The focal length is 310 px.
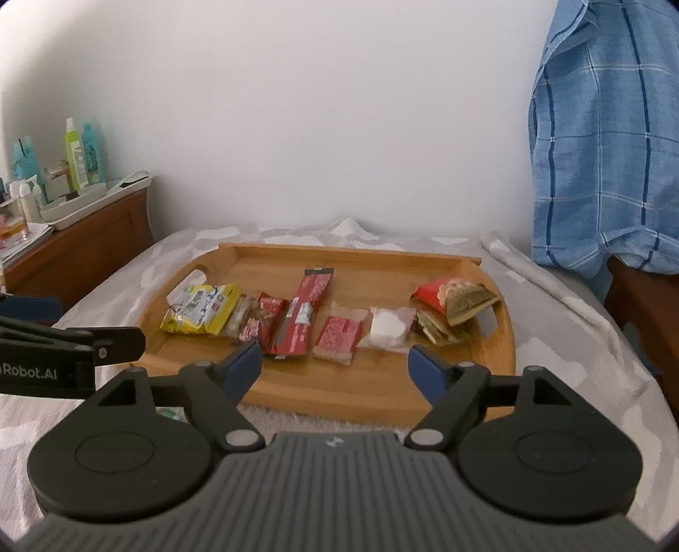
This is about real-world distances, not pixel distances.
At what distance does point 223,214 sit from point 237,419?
2.169 feet

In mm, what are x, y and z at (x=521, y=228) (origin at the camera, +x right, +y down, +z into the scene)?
(364, -84, 542)

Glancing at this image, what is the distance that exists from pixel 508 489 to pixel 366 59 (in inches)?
23.14

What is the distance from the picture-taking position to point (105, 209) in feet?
1.625

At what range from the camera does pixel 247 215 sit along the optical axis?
65.5 cm

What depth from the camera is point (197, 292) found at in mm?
322

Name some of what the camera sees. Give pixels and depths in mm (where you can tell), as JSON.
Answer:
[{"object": "wooden tray", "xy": [381, 386], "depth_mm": 238}, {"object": "long red bar", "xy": [301, 310], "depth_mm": 305}, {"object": "yellow packet", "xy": [199, 307], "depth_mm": 300}, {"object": "blue plaid shirt", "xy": [606, 149]}, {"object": "red nut bag", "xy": [454, 295], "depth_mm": 277}, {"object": "white pack", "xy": [386, 327], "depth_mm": 277}]

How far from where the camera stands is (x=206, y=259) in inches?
15.47

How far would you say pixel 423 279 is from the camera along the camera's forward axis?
38.1 centimetres

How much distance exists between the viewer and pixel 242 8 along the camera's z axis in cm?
43.8

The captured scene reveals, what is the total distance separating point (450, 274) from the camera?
1.274 ft

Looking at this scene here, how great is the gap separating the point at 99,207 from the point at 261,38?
1.482 ft

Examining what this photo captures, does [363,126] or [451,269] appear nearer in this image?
[451,269]

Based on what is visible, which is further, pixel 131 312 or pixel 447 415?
pixel 131 312

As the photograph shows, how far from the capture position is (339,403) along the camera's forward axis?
20.5 centimetres

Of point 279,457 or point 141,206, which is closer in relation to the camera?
point 279,457

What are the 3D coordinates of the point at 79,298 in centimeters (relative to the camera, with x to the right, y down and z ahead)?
(-47.6, 5.1, 44.6)

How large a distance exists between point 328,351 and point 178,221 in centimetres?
59.7
